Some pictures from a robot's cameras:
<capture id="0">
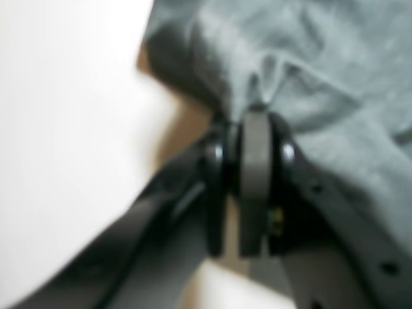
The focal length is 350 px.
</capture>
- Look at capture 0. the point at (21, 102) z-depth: 17.8 cm
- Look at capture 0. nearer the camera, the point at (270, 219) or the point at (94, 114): the point at (270, 219)
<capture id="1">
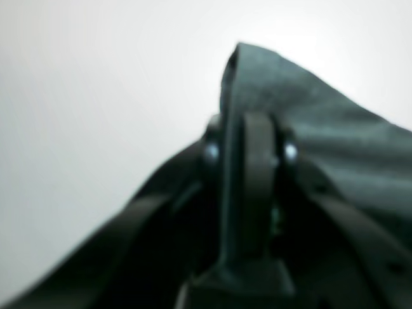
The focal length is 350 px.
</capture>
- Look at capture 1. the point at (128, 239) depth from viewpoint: 6.9 cm
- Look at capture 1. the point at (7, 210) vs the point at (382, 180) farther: the point at (7, 210)
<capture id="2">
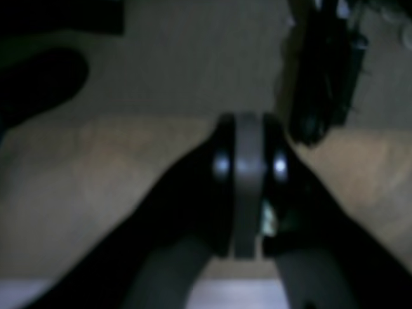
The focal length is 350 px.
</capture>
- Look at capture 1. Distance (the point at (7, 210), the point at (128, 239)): 17.3 cm
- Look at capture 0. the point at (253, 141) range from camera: 10.0 cm
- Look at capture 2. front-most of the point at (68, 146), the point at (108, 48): the point at (108, 48)
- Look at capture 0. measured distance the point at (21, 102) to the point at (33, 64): 1.9 cm
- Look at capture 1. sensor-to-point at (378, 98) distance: 19.1 cm
